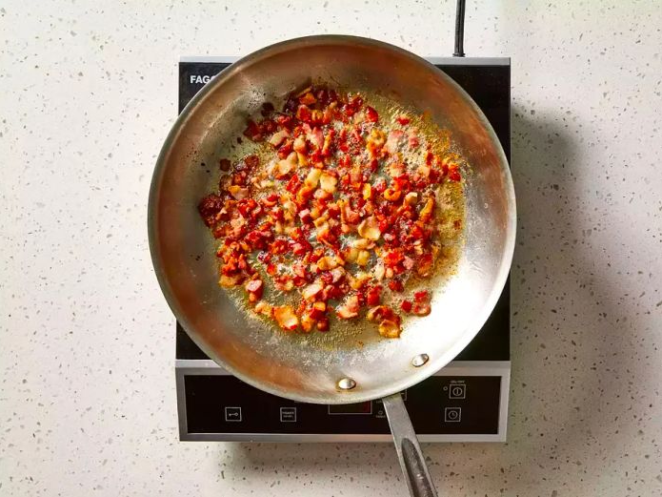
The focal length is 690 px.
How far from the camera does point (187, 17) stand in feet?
2.76

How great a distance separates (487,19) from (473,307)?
350mm

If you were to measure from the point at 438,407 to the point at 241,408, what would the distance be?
22cm

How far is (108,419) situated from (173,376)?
0.10 meters

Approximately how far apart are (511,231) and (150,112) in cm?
45

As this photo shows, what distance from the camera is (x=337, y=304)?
0.79m

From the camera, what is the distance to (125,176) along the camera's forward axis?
84 centimetres

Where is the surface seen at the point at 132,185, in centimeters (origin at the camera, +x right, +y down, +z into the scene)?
(-24, -8, 84)

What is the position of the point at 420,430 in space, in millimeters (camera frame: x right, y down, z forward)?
(101, 206, 781)

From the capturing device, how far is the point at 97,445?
2.74 ft

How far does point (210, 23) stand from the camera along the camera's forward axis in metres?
0.84

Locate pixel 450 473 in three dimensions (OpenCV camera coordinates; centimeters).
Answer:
(14, 27, 83)

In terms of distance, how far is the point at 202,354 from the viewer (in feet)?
2.52

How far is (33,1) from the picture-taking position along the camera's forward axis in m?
0.85

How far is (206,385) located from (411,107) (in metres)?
0.39

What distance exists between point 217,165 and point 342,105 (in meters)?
0.16

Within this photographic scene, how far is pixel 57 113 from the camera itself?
2.76ft

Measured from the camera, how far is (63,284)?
84 cm
